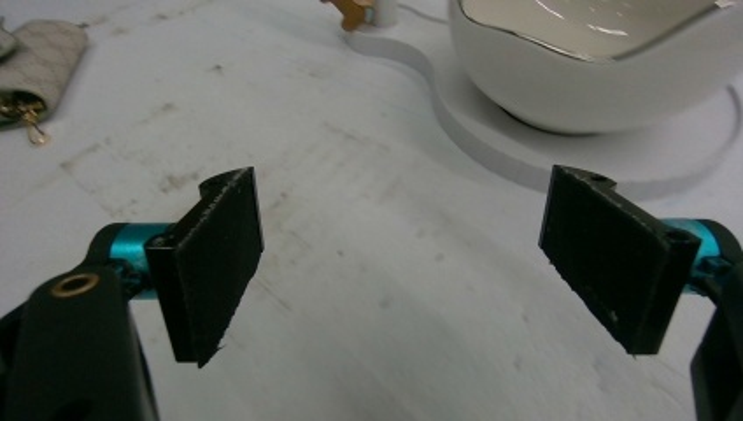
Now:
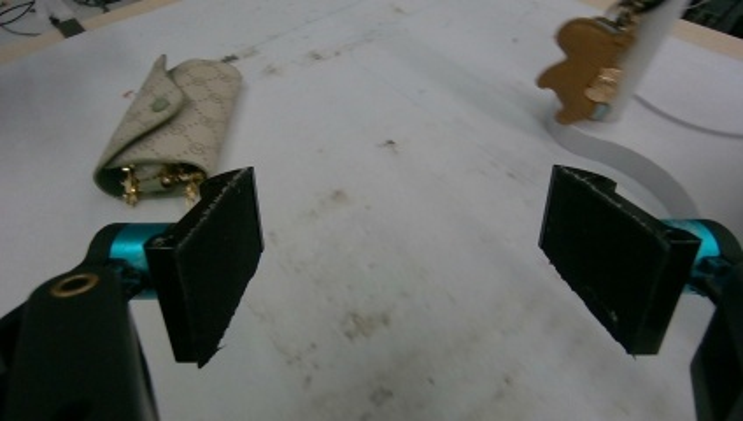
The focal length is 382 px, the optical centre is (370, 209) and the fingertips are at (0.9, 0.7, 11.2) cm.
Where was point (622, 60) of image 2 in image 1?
out of view
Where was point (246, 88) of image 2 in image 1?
[93, 45]
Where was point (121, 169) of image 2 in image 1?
out of view
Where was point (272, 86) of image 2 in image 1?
[118, 42]
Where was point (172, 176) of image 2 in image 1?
[13, 107]
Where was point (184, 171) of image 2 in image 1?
[24, 103]
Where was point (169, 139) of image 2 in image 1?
[3, 74]
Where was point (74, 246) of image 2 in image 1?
out of view
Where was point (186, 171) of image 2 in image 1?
[26, 102]
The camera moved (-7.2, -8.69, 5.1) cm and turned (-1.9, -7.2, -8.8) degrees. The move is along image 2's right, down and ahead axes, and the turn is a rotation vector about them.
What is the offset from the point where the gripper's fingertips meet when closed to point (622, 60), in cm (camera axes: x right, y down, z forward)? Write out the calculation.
Match in image 1: out of view, so can't triangulate
Depth by eye ≈ 18.9 cm
Right of the camera ≈ 12.6 cm
Down from the camera ≈ -7.5 cm
Offset = (right, down, depth) - fingertips = (12.6, -7.5, 18.9) - (0.9, 0.7, 11.2) = (11.7, -8.2, 7.7) cm
Is that point where the fingertips would close? no
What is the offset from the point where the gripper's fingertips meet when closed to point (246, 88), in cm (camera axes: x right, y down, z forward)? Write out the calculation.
Match in image 1: (93, 45)
Lens distortion: small
With the camera's turn undone = (93, 45) rotated by (1.9, 7.2, 8.8) degrees = (183, 8)
Parallax in y = 8 - 88 = -80 px
Pixels from centre = 8 - 209 = -201 px
Depth = (focal length × move down - pixels from centre × move ahead) / parallax = (382 × (-8.69) - (-201) × 5.1) / (-80) = (-3319.58 - (-1025.1)) / (-80) = -2294.48 / (-80) = 28.7 cm
Right of the camera = (x - centre x) × depth / focal length = (246 - 370) × 28.7 / 382 = -9.3 cm
Down from the camera = (y - centre y) × depth / focal length = (88 - 209) × 28.7 / 382 = -9.1 cm
Offset = (right, down, depth) - fingertips = (-9.3, -9.1, 28.7) - (0.9, 0.7, 11.2) = (-10.2, -9.8, 17.5) cm
Is that point where the fingertips would close? no
